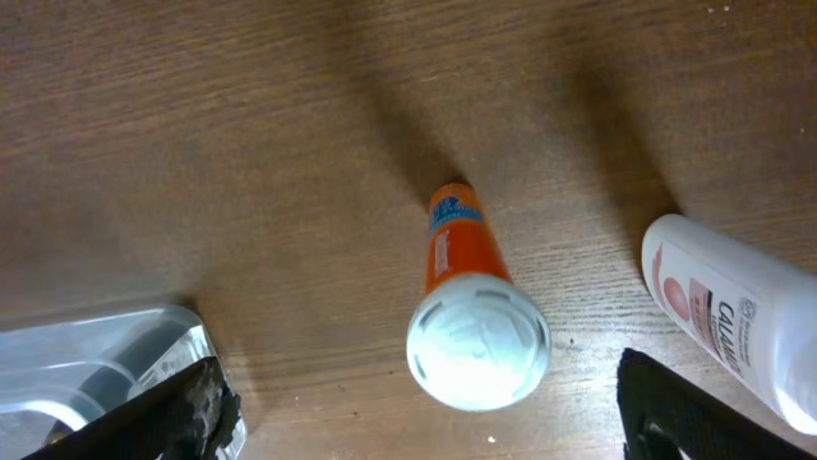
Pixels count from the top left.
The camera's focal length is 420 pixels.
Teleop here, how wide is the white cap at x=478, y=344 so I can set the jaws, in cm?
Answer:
3.4 cm
